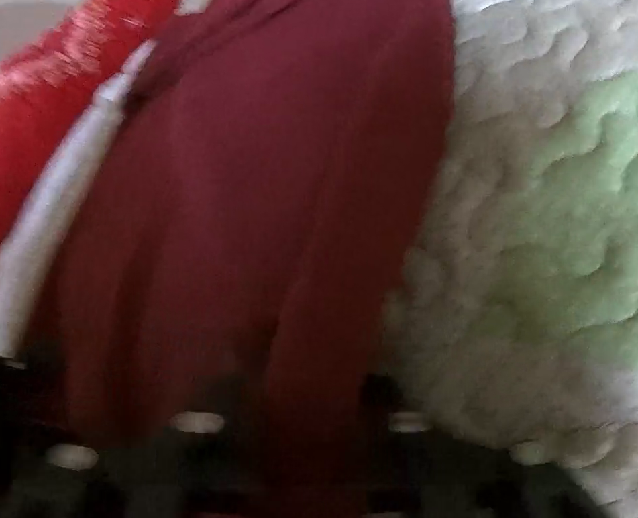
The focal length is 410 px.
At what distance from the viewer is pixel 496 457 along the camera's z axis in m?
0.07

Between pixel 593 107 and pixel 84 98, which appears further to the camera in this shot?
pixel 84 98

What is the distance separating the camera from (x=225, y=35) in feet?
0.94

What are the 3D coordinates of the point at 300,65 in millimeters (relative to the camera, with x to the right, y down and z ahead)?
(-9, -103, 203)

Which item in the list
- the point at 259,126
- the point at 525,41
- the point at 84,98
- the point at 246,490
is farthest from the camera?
the point at 84,98

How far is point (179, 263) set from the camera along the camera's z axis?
18.5cm

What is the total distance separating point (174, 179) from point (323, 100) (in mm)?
101

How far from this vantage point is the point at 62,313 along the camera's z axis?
250mm

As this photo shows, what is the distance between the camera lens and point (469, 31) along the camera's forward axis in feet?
0.48

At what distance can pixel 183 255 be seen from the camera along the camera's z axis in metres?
0.19

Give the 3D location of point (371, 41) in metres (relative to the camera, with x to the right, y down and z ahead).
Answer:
(0.026, -0.102, 0.176)

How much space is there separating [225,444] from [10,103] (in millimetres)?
768

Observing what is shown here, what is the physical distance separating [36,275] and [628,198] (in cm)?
45.4

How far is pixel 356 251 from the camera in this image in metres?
0.12

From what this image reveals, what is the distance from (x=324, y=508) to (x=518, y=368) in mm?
57

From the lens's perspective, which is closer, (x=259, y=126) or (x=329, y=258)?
(x=329, y=258)

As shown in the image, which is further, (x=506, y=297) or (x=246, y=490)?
(x=506, y=297)

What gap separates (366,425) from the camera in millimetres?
95

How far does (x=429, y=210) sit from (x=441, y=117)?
0.111ft

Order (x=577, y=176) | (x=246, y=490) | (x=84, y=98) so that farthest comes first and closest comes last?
(x=84, y=98), (x=577, y=176), (x=246, y=490)

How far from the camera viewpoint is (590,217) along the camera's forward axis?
0.09 m

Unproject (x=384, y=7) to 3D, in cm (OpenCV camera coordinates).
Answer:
(3.6, -12.9, 18.4)

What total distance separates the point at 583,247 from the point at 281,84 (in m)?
0.17
